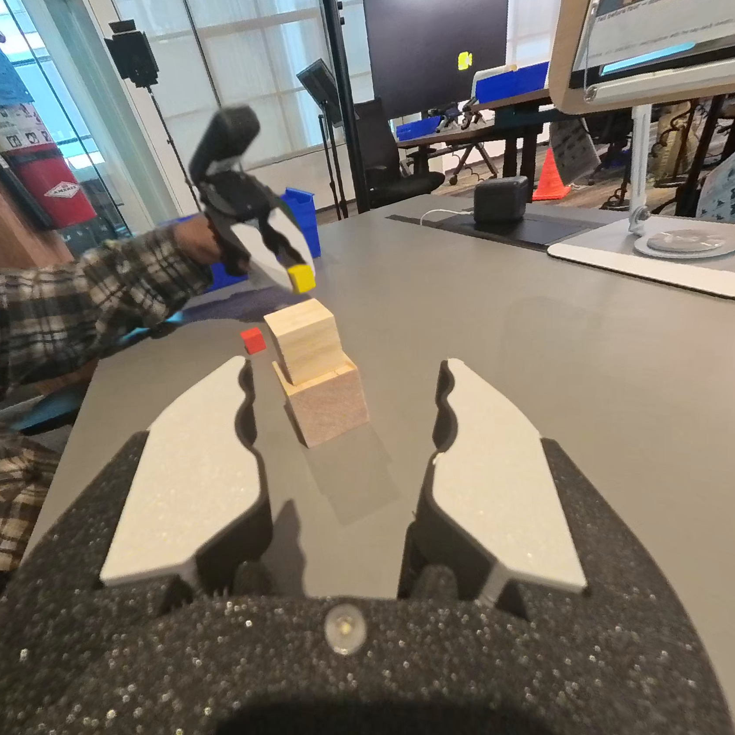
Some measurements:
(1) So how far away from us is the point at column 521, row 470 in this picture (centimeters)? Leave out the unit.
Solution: 8.1
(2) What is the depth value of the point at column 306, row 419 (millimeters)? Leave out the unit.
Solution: 240
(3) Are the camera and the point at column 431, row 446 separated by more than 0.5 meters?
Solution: no
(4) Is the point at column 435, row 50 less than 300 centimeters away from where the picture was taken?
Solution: no
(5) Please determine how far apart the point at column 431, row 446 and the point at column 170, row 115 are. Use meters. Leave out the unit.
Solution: 5.503
